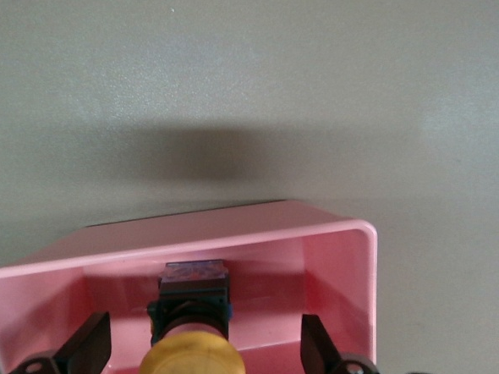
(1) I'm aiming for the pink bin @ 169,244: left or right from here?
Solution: left
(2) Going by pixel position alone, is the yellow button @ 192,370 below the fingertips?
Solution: yes
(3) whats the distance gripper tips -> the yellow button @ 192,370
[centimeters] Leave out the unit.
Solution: 5.6
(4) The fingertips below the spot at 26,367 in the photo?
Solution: no
